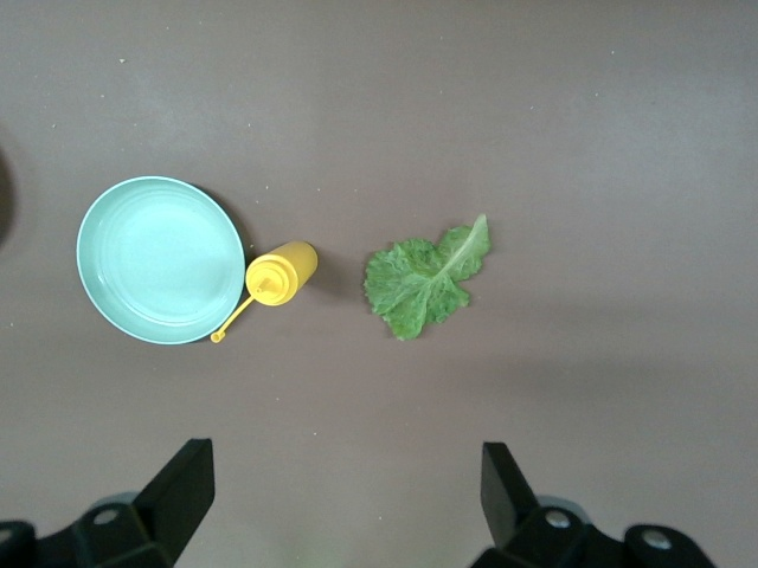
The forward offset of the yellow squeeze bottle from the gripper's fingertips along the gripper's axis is 0.246 metres.
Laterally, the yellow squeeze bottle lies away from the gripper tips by 0.081 metres to the left.
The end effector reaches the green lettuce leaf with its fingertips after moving 0.049 metres to the right, 0.012 metres up and 0.380 metres forward.
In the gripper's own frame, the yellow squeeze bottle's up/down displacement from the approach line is 0.039 metres up.
